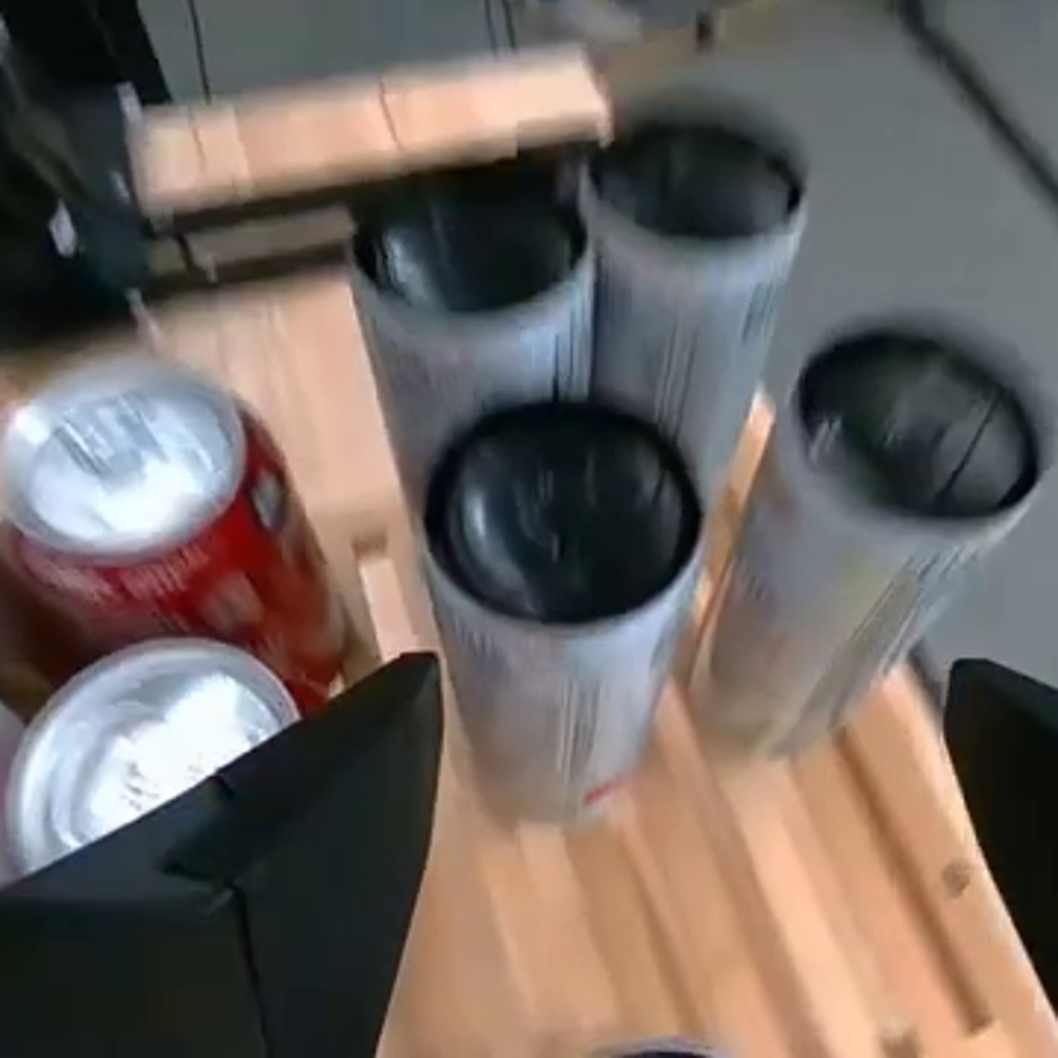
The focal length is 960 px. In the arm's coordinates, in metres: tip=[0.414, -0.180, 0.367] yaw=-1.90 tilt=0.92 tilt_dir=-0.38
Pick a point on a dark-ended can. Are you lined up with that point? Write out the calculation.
Dark-ended can: at (562, 515)
Spot straight below the gripper: (617, 956)
Gap right in the picture ≈ -0.020 m
Gap up in the picture ≈ 0.055 m
Picture right, in the arm's axes = (cos(yaw), sin(yaw)) = (cos(-1.90), sin(-1.90)) = (-0.323, -0.946)
Picture up, in the arm's axes = (-sin(yaw), cos(yaw)) = (0.946, -0.323)
Move = gap right · picture right + gap up · picture up = -0.020 · (-0.323, -0.946) + 0.055 · (0.946, -0.323) = (0.058, 0.001) m
Goal = tip + move = (0.414, -0.180) + (0.058, 0.001) = (0.472, -0.179) m
Distance to move = √(0.058² + 0.001²) = 0.058 m
Lined up (within 0.02 m)? 0.058 ≥ 0.02, so no
